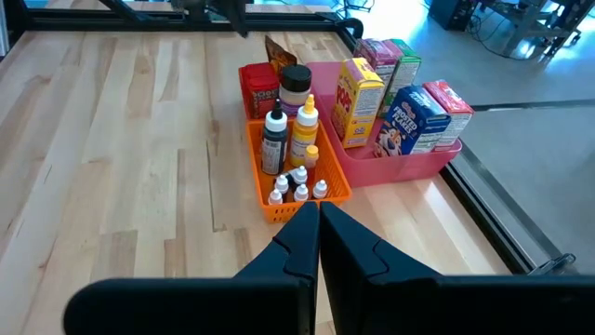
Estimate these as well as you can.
Does the blue carton at [416, 119] measure less than 200mm from side to side?
A: Yes
B: No
A
At what distance from the camera does the pink tray at [368, 170] appear?
A: 624mm
B: 1368mm
C: 422mm
D: 924mm
C
